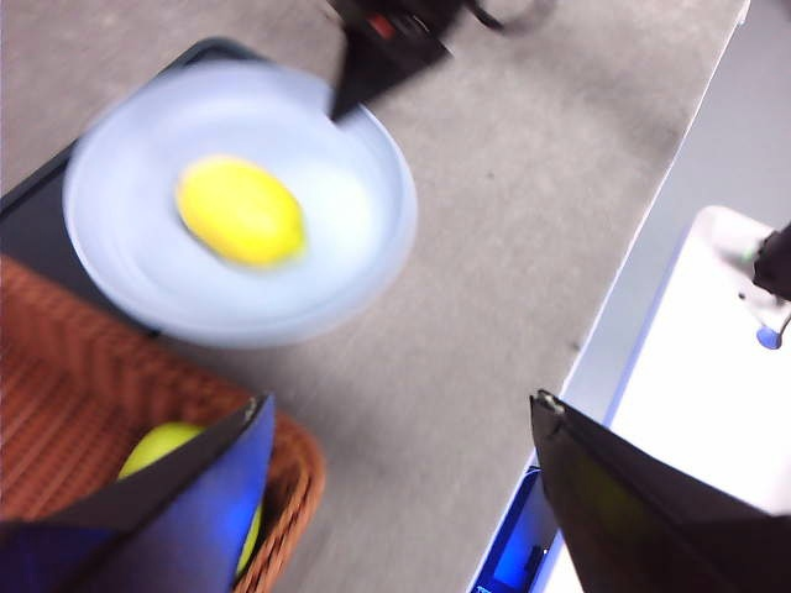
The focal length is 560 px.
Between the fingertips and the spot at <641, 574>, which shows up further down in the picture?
The spot at <641, 574>.
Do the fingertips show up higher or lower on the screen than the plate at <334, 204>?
Lower.
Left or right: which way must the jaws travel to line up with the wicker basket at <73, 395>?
Left.
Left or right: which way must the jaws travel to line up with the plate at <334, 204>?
Left.
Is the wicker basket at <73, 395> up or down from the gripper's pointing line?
Down.
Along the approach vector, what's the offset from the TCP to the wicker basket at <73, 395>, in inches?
7.6 in.
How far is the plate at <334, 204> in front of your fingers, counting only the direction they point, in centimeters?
28.5 cm.
